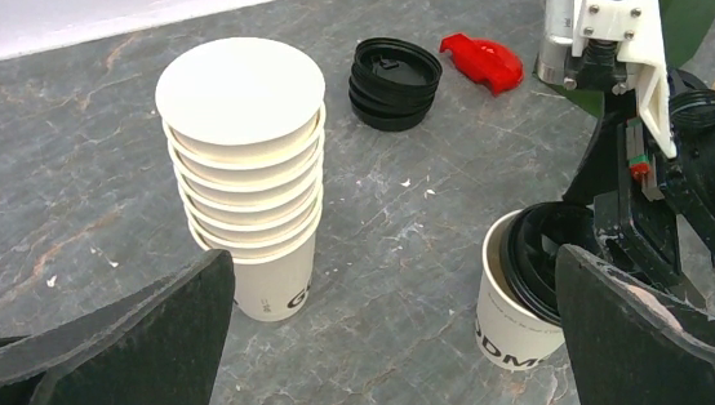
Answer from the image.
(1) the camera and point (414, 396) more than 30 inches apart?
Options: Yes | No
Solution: No
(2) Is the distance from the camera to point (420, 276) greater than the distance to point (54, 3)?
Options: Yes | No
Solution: No
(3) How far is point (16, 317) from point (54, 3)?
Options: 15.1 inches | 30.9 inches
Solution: 15.1 inches
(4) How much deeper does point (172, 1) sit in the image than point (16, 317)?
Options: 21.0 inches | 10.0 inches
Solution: 10.0 inches
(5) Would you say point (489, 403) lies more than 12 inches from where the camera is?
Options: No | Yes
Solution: Yes
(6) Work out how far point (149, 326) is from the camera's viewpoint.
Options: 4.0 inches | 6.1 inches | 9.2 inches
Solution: 4.0 inches
